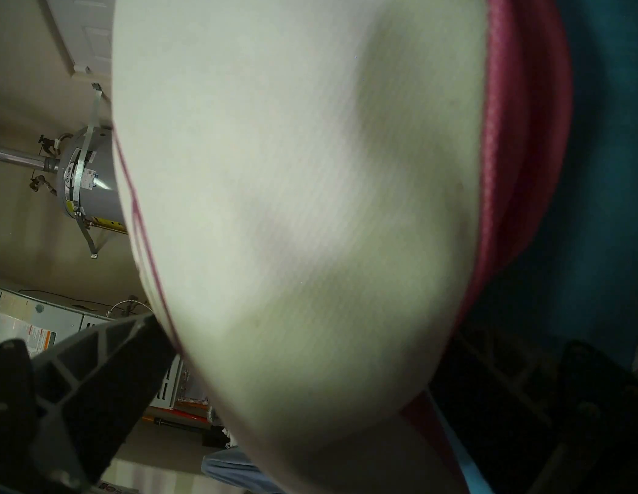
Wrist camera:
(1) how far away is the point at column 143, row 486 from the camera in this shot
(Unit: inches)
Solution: 44.3 in
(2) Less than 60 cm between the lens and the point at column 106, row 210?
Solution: no
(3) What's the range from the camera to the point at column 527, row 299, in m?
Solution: 0.090 m
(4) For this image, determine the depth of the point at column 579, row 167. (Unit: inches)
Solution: 3.3 in
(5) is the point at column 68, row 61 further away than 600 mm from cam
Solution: yes
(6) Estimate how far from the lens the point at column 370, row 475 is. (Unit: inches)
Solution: 2.7 in
